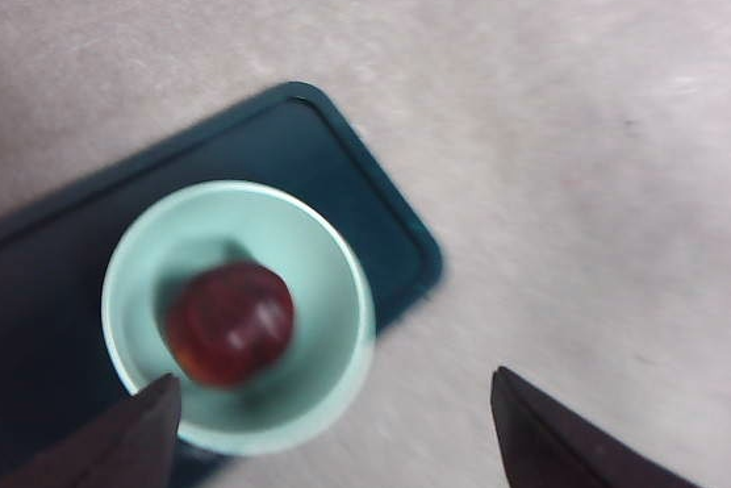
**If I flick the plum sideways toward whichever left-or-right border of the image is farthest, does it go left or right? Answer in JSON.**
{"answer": "right"}

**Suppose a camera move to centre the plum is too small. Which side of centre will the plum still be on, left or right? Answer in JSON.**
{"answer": "left"}

